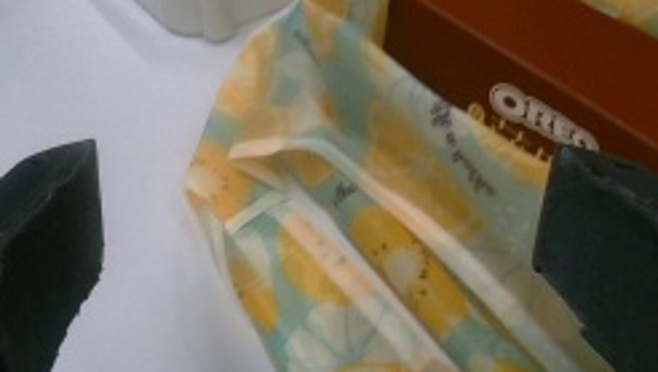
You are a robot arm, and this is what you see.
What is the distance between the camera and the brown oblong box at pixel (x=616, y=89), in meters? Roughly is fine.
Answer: 0.18 m
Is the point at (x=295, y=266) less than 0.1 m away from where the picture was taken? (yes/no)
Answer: no
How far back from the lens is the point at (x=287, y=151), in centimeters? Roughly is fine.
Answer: 21 cm
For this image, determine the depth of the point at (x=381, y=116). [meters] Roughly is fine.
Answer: 0.18 m
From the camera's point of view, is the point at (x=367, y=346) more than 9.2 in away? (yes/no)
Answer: no
